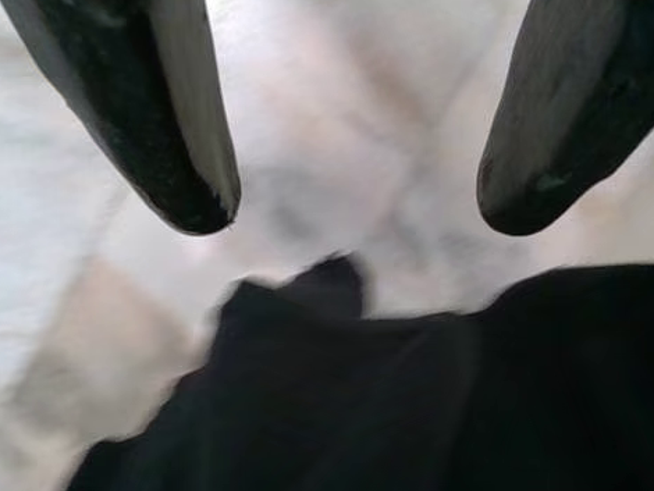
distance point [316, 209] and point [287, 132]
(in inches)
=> 3.9
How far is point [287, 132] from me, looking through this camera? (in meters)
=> 0.663
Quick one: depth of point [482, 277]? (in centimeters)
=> 73.1
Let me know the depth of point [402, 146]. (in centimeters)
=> 67.8
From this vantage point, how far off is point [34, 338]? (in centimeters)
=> 69.8
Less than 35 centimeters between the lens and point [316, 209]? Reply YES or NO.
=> NO
